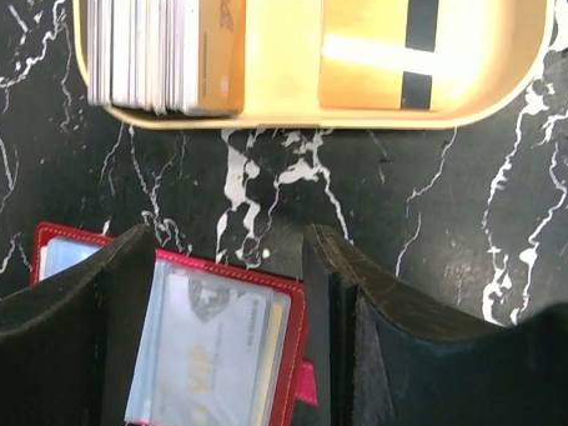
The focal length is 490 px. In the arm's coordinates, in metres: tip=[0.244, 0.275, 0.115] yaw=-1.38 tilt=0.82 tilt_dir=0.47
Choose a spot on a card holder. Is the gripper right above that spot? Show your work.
Card holder: at (285, 376)
Going straight down, the gripper lands at: (289, 193)
Offset right in the image ~ 0.001 m
Offset up in the image ~ -0.092 m
Image right, in the arm's axes = (cos(yaw), sin(yaw)) = (cos(-1.38), sin(-1.38)) = (0.190, -0.982)
Image up, in the arm's axes = (-sin(yaw), cos(yaw)) = (0.982, 0.190)
Move = offset right * image right + offset up * image up = 0.001 * (0.190, -0.982) + (-0.092) * (0.982, 0.190) = (-0.090, -0.018) m
Target = tip + move = (0.244, 0.275) + (-0.090, -0.018) = (0.154, 0.257) m
Length of the move = sqrt((-0.090)**2 + (-0.018)**2) = 0.092 m
Lined up (within 0.02 m)? 0.092 >= 0.02, so no
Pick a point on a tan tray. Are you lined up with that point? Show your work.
Tan tray: at (496, 14)
Going straight down, the gripper lands at: (289, 193)
Offset right in the image ~ 0.090 m
Offset up in the image ~ 0.081 m
Image right, in the arm's axes = (cos(yaw), sin(yaw)) = (cos(-1.38), sin(-1.38)) = (0.190, -0.982)
Image up, in the arm's axes = (-sin(yaw), cos(yaw)) = (0.982, 0.190)
Move = offset right * image right + offset up * image up = 0.090 * (0.190, -0.982) + 0.081 * (0.982, 0.190) = (0.097, -0.073) m
Target = tip + move = (0.244, 0.275) + (0.097, -0.073) = (0.341, 0.202) m
Length of the move = sqrt(0.097**2 + (-0.073)**2) = 0.121 m
Lined up (within 0.02 m)? 0.121 >= 0.02, so no
